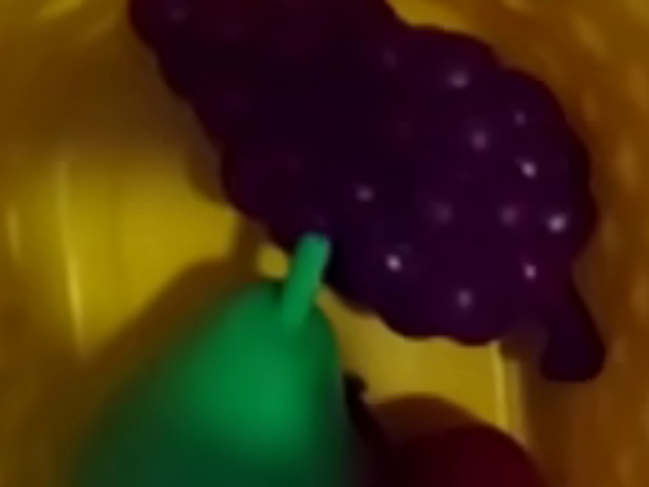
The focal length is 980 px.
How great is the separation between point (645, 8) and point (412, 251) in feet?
0.248

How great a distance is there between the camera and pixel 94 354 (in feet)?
0.815

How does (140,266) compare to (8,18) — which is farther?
(140,266)

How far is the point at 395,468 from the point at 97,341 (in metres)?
0.084

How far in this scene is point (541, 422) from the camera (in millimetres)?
244

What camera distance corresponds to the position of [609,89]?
0.661ft

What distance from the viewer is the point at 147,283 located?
0.248 meters

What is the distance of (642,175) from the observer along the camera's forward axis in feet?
0.654

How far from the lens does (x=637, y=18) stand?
0.185 m

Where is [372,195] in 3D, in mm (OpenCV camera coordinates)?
(11, -11, 220)

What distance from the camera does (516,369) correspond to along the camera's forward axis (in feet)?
0.804

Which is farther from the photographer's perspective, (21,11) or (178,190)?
(178,190)

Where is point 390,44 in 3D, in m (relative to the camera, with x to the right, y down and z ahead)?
(0.015, -0.045, 0.218)

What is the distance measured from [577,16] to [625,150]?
30 millimetres

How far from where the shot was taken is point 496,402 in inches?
9.73

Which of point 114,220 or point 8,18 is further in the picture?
point 114,220

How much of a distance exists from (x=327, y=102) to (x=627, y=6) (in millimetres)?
71

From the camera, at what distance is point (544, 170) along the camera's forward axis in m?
0.218

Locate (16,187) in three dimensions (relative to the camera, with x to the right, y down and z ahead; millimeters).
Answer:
(-77, -14, 236)

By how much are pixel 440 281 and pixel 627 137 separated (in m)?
0.053
